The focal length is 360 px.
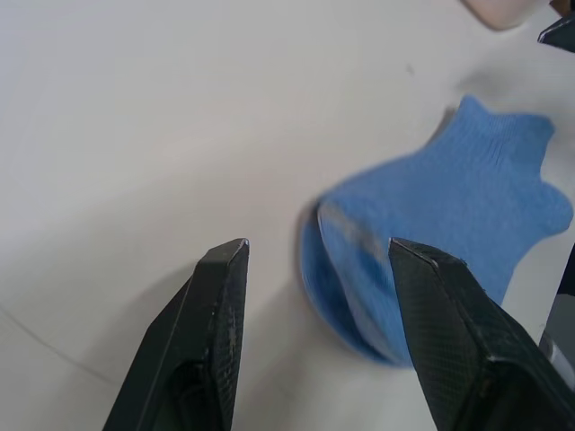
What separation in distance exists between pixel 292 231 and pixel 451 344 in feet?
0.25

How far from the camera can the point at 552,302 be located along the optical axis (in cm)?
19.2

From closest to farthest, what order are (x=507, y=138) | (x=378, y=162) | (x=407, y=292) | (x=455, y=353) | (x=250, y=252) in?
(x=455, y=353) → (x=407, y=292) → (x=250, y=252) → (x=378, y=162) → (x=507, y=138)

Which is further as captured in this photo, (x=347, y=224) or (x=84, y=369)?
(x=347, y=224)

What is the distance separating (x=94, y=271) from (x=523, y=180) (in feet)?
0.79

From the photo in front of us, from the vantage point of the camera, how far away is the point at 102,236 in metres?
0.10

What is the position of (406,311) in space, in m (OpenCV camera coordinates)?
(0.029, 0.024, 0.087)

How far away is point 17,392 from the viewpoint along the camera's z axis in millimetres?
82

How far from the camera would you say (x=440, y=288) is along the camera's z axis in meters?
0.07

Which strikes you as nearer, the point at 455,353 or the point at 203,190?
the point at 455,353

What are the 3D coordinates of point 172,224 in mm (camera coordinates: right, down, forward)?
(-38, 3, 117)

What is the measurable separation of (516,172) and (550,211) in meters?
0.03

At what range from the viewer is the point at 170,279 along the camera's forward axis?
10.8cm

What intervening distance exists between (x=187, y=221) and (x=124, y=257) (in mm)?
23

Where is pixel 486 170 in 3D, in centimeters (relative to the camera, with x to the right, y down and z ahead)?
(11.9, -2.7, 21.1)

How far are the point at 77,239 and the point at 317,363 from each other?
83 millimetres

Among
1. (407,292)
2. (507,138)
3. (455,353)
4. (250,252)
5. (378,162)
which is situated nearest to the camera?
(455,353)

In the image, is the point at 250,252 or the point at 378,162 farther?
the point at 378,162

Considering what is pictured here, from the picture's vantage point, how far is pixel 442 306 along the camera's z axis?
0.224ft

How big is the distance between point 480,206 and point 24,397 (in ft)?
0.67

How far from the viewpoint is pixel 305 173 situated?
150 mm

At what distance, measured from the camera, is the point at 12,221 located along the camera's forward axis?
0.10 meters

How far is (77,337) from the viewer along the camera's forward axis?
9.2 centimetres
